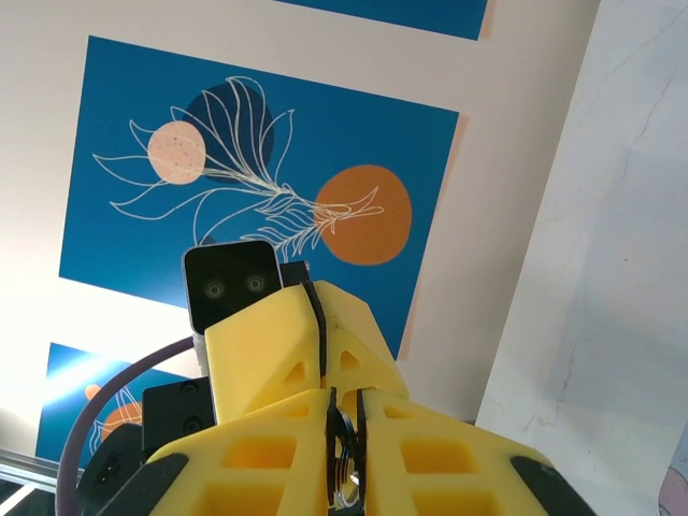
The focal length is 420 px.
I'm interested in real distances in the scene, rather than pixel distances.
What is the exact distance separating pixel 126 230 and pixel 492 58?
65.5 cm

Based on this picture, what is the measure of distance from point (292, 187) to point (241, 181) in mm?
86

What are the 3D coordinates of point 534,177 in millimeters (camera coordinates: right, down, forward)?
(302, -122, 651)

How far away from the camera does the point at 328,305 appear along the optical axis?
10.2 cm

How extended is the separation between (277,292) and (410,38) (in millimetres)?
648

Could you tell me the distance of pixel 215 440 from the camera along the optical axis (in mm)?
68

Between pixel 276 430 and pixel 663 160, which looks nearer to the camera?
pixel 276 430

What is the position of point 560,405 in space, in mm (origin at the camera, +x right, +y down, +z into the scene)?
(215, 146, 408)

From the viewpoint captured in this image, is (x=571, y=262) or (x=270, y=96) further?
(x=270, y=96)

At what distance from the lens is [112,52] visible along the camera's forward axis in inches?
26.78

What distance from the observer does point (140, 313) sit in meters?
0.733

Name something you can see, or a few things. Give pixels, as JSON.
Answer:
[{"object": "key", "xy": [344, 460]}]

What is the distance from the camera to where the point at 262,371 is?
0.318 ft

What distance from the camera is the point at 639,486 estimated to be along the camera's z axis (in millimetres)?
287

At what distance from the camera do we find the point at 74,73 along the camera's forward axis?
691 mm

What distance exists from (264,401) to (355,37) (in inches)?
26.23

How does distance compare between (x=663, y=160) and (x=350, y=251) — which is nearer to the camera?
(x=663, y=160)

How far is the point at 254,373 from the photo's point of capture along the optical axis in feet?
0.324
